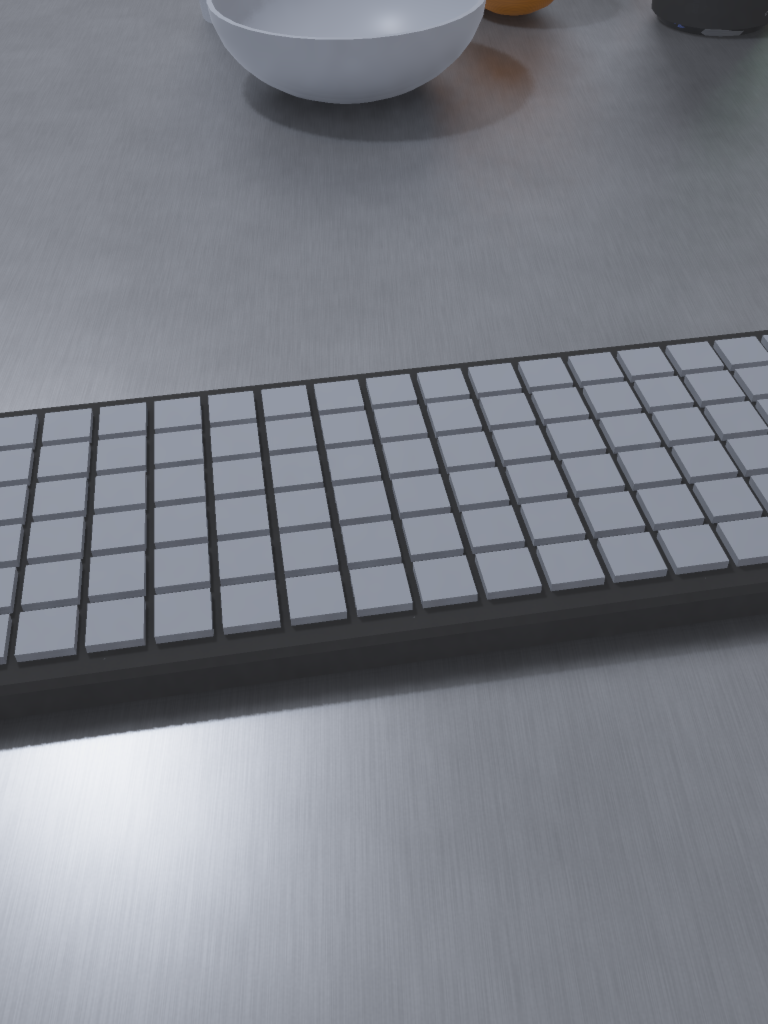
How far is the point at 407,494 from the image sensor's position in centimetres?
33.2

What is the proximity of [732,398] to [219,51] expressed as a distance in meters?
0.47

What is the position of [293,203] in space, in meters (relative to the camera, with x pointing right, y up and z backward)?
(-0.045, 0.153, -0.519)

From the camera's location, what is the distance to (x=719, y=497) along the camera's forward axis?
1.079 ft

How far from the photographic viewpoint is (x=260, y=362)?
1.371 ft

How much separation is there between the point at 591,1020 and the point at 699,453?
0.18 m

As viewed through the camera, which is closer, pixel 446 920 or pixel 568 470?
pixel 446 920

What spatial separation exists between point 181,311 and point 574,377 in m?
0.17

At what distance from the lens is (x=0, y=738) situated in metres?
0.29

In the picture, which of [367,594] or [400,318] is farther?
[400,318]

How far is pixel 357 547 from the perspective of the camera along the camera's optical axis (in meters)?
0.32

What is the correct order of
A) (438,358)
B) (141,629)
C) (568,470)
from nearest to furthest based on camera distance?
(141,629)
(568,470)
(438,358)

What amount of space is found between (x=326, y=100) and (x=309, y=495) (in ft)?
1.14

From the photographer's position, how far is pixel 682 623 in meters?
0.31

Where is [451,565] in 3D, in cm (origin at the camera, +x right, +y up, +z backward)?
(2.0, -1.6, -30.9)

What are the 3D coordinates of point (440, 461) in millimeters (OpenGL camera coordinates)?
(19, 17, -349)

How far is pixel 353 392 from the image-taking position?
0.37 meters

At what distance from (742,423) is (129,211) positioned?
31.8 cm

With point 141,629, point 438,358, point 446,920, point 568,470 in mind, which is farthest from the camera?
point 438,358

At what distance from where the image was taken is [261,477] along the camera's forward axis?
34.0 cm

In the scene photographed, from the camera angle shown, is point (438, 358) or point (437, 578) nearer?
point (437, 578)

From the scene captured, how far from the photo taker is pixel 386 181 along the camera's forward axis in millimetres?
536

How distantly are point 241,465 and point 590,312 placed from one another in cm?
17.9
